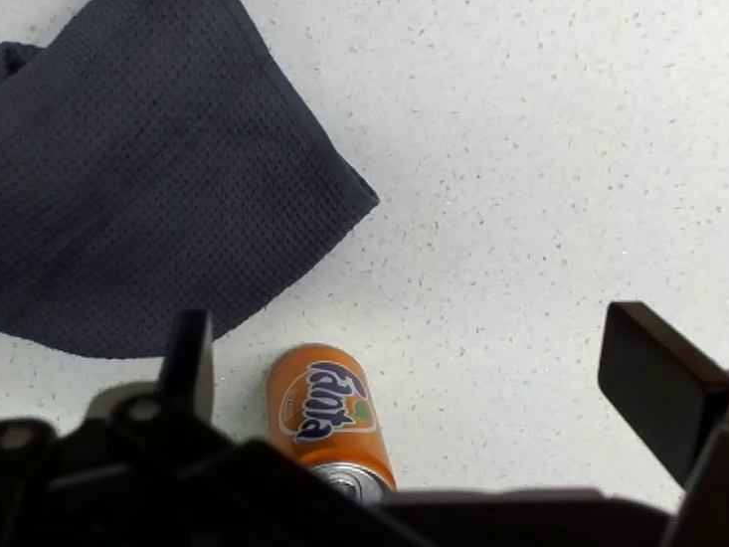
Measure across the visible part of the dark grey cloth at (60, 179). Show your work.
Real span ≈ 15.3 cm
Edge pixels: (9, 43), (127, 356)
Apparent span = √((127 - 9)² + (356 - 43)²) = 335 px
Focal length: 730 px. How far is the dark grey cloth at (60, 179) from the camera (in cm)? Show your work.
Depth = focal length × real span / apparent span = 730 × 15.3 / 335 = 33.3 cm
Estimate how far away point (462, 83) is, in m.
0.350
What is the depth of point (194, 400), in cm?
12.9
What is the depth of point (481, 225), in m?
0.379
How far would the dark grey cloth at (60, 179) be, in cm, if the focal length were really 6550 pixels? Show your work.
Depth = focal length × real span / apparent span = 6550 × 15.3 / 335 = 299.1 cm
